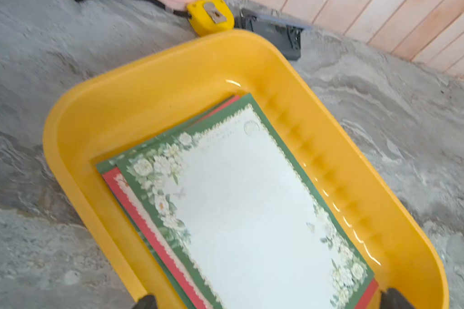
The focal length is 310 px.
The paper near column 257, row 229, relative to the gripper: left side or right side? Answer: Left
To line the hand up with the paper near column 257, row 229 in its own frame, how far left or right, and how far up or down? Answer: Left: 1.4 cm; down: 13.7 cm
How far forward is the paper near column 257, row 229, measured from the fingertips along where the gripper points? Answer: Roughly 17.3 cm
